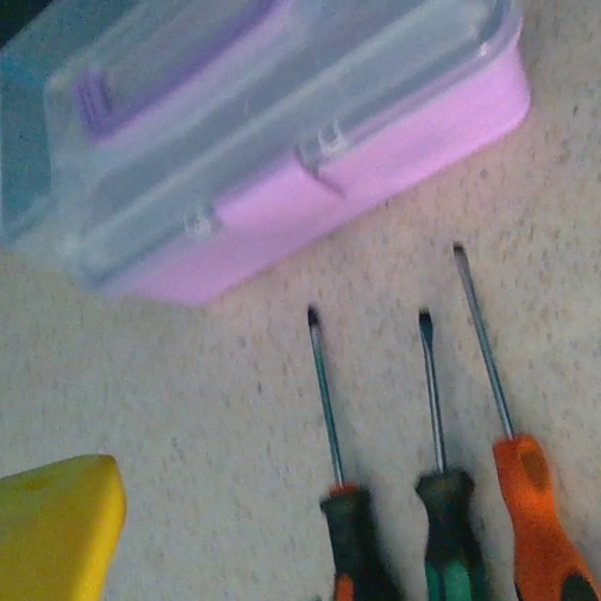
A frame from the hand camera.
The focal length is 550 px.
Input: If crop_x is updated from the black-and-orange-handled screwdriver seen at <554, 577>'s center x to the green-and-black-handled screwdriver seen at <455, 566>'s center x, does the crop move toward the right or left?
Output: left
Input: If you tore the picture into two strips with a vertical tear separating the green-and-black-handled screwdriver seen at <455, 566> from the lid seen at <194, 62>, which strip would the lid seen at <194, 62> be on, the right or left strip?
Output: left
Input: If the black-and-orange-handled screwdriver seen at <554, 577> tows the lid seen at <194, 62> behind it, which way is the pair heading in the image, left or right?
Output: right
